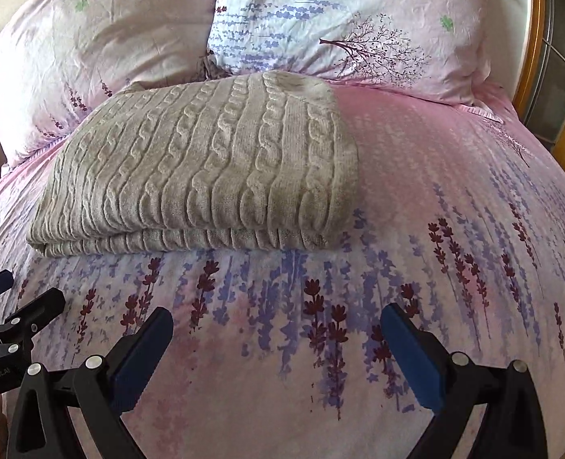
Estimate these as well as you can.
<question>In this picture, how far from the camera is the spot at pixel [154, 302]?
[A] 12cm [B] 18cm [C] 8cm [D] 27cm</question>
<answer>A</answer>
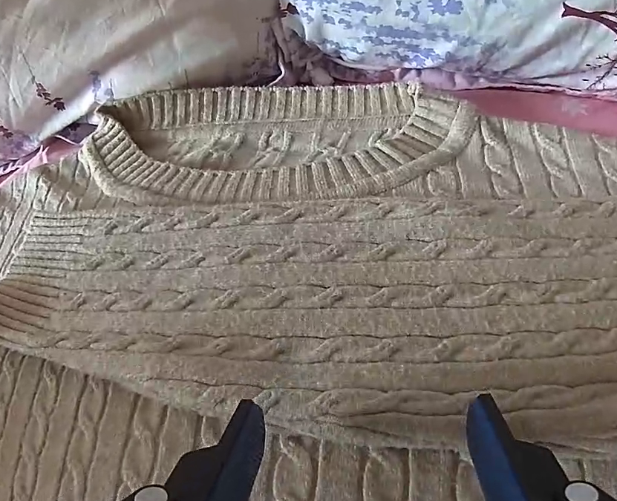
<question>In this picture, how far from the camera is the spot at pixel [364, 375]?
[A] 14cm [B] 9cm</question>
<answer>A</answer>
